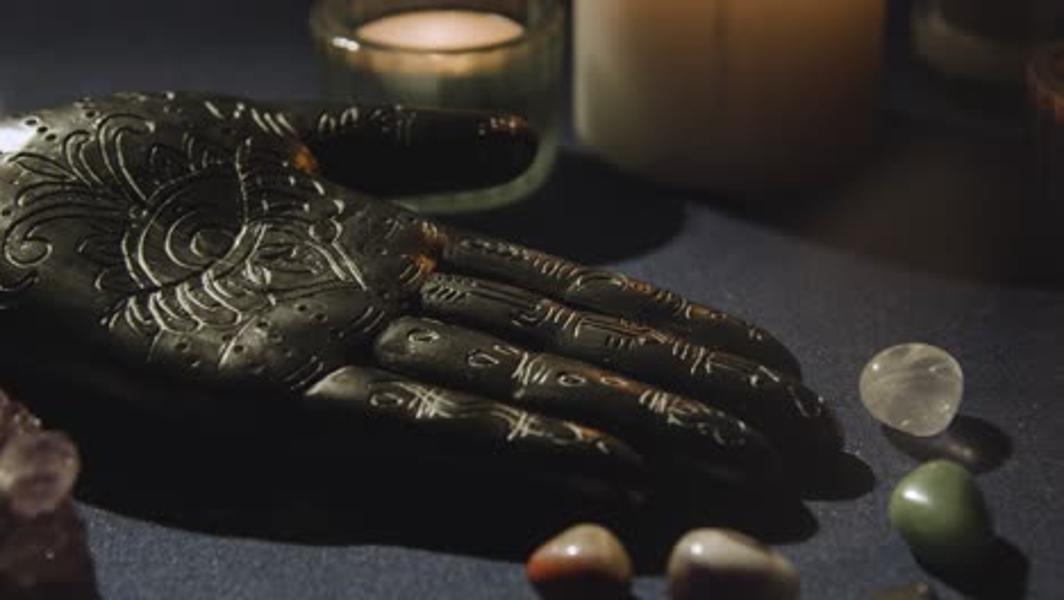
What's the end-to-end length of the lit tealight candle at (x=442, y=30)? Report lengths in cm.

3.8cm.

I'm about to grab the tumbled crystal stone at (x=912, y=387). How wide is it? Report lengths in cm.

1.9cm.

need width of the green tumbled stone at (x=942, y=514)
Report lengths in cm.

1.9cm.

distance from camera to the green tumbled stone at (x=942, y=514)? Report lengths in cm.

44.9cm.

